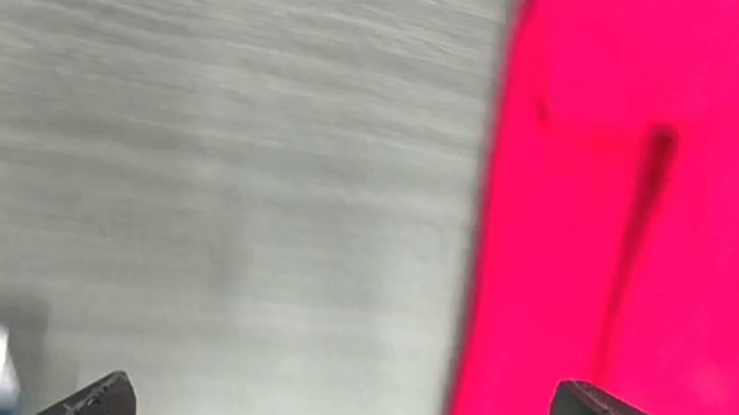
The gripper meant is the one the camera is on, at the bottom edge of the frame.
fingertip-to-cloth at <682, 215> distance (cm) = 21.2
